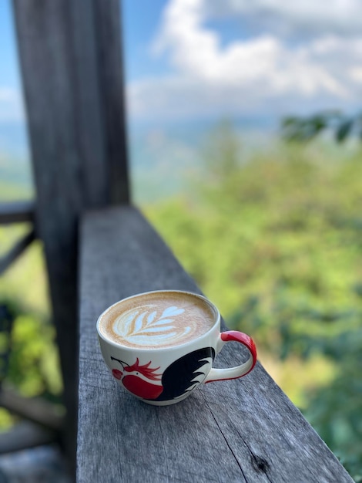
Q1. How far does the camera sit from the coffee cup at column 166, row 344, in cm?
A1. About 48.3 centimeters

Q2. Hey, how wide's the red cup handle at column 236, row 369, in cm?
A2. About 3.2 centimeters

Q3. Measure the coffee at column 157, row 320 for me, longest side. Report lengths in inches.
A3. About 3.8 inches

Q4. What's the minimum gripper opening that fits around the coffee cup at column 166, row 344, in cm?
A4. About 12.2 centimeters

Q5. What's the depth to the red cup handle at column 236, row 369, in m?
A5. About 0.509 meters

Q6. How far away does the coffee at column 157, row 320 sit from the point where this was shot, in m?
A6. About 0.517 meters

